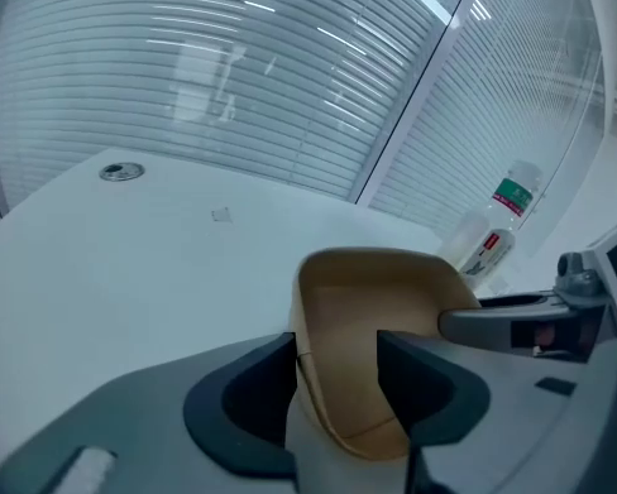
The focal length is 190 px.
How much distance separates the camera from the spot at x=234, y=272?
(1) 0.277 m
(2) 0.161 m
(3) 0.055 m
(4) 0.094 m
2
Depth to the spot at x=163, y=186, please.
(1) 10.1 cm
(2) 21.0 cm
2
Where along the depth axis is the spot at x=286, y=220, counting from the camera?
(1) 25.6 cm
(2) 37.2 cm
1
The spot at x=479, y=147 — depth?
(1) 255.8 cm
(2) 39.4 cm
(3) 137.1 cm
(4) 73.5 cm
2
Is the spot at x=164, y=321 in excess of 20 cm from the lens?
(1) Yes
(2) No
2
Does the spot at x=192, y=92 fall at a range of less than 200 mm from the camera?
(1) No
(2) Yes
1
